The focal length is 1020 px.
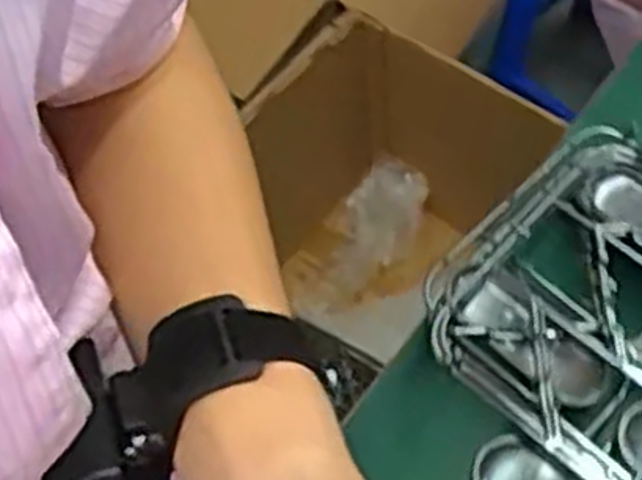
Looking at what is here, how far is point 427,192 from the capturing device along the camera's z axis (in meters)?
1.604

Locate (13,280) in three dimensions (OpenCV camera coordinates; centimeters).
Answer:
(-6.9, 0.8, 24.5)

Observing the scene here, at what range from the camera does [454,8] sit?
5.962 feet

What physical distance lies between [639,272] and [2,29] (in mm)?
588

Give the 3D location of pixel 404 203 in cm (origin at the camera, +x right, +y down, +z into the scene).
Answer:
(13.2, -5.8, 160.1)

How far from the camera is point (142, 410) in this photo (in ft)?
1.179

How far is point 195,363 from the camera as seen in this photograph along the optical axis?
0.341m

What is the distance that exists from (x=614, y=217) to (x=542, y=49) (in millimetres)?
1049

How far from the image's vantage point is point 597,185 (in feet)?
2.528

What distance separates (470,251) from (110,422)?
1.523 feet

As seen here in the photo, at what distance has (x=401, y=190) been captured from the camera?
160.1cm

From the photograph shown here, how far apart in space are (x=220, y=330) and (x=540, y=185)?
49.2cm

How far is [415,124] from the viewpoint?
1.553 m

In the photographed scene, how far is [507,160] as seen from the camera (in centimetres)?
147.7

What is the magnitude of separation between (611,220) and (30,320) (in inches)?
22.08

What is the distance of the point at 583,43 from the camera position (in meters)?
1.692

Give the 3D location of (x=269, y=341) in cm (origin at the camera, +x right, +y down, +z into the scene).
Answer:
(-1.6, 3.3, 35.0)
